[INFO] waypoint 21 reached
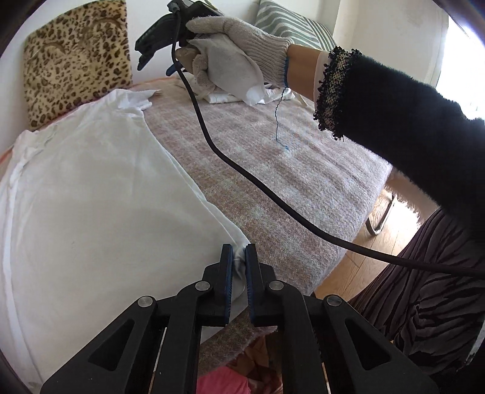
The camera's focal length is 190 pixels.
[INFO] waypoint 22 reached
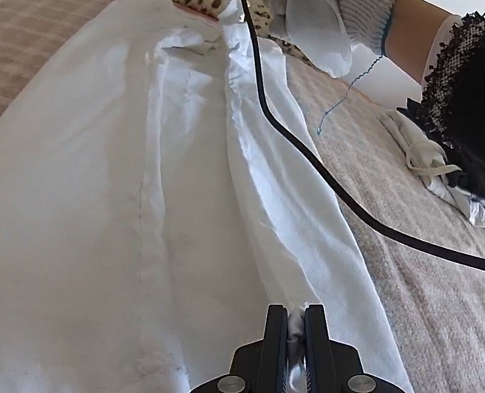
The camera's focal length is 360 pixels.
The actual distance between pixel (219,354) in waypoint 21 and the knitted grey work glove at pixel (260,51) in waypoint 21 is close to 25 centimeters.
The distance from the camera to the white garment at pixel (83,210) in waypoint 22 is 15 centimeters.
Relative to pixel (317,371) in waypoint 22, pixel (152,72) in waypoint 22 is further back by 18 centimeters.
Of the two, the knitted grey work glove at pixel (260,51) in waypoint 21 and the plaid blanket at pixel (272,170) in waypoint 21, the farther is the plaid blanket.
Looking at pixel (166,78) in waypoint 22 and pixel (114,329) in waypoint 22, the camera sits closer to pixel (114,329) in waypoint 22.
